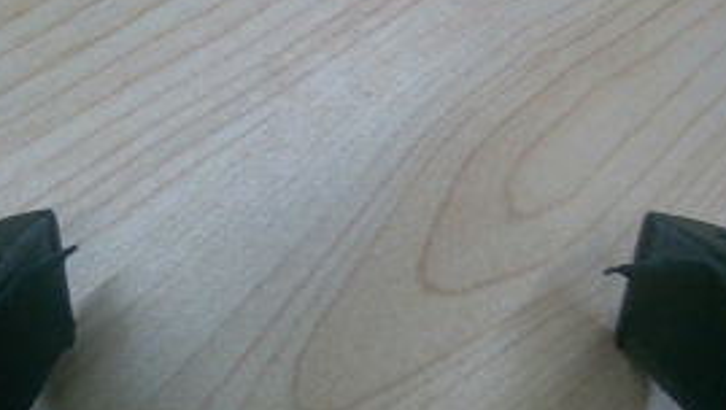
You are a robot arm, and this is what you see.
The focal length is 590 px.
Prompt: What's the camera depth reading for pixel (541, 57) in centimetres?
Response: 12.9cm.

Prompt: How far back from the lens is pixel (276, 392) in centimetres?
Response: 9.4cm.

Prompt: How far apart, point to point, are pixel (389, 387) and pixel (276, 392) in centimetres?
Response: 1.9cm.

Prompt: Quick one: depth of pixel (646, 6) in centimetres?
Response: 13.8cm.

